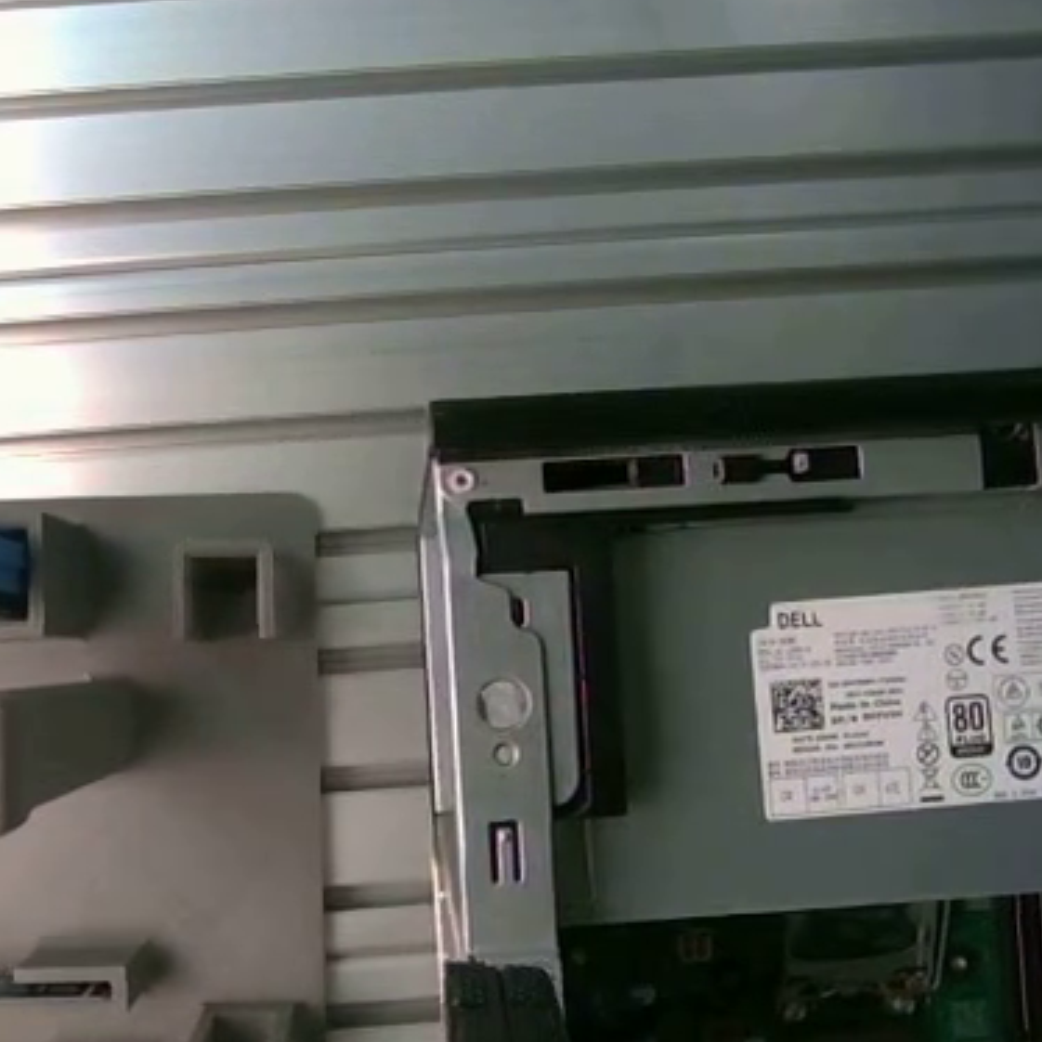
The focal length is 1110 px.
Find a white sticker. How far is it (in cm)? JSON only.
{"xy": [948, 697], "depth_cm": 21.7}
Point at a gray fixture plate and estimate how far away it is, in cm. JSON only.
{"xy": [185, 856], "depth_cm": 36.7}
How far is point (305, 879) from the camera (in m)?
0.368
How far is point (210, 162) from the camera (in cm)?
38.1
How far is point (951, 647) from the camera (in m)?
0.217
